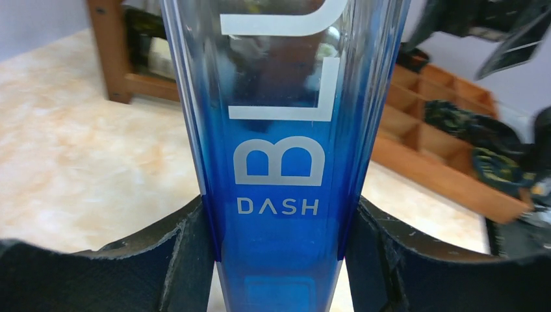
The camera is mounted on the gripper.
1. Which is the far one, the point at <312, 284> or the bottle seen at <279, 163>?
point at <312, 284>
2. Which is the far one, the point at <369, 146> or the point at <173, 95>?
point at <173, 95>
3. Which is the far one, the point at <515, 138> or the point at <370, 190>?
point at <515, 138>
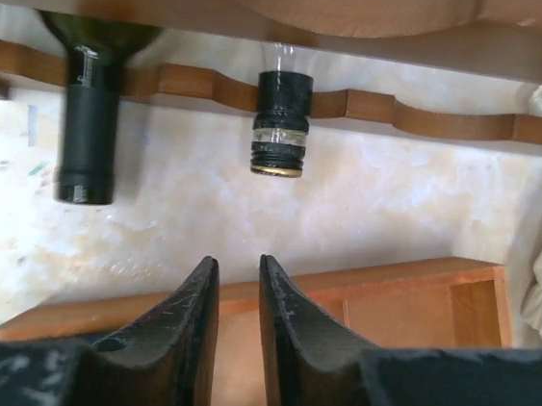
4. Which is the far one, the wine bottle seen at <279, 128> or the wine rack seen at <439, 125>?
wine rack
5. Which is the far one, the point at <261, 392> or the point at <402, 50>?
point at <261, 392>
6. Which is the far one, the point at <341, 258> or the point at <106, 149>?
point at <341, 258>
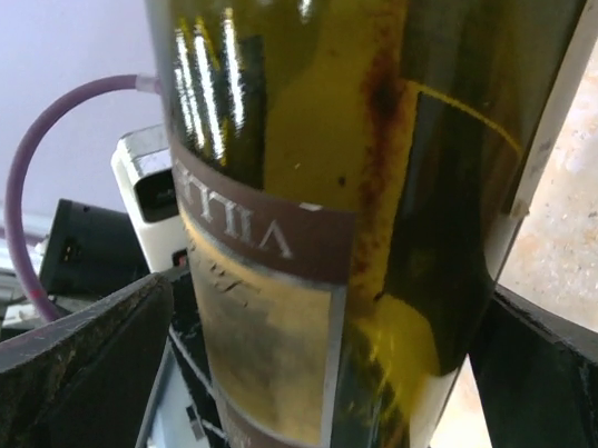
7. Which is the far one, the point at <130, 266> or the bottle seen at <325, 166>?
point at <130, 266>
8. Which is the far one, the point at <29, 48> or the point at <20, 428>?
point at <29, 48>
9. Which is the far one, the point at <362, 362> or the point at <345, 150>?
point at <362, 362>
